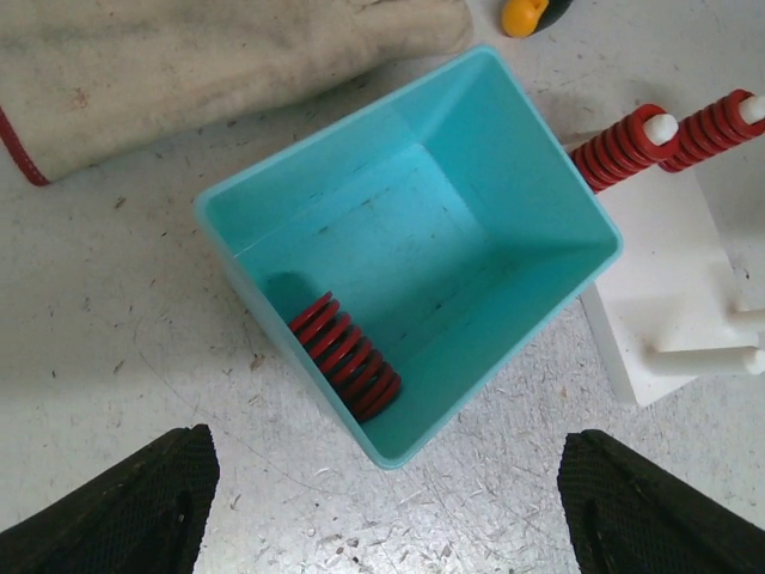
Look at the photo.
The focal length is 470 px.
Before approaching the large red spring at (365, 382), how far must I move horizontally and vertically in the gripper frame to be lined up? left 1.2 cm and down 4.5 cm
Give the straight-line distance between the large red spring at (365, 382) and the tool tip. roughly 9.8 cm
